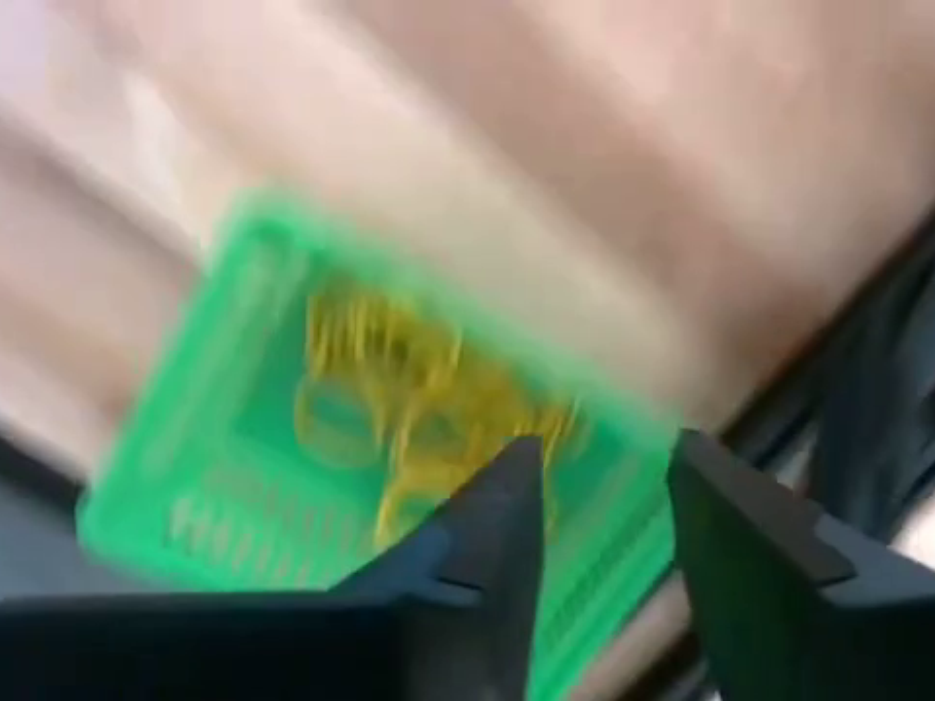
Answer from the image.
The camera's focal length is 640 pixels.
Aligning the TCP with the green basket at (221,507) requires a shift to the left.
The end-effector-frame vertical offset from the gripper line to the green basket comes out to 64 millimetres down.
Ignoring sideways offset, the green basket is ahead of the fingertips along the gripper's pointing direction by 78 millimetres.
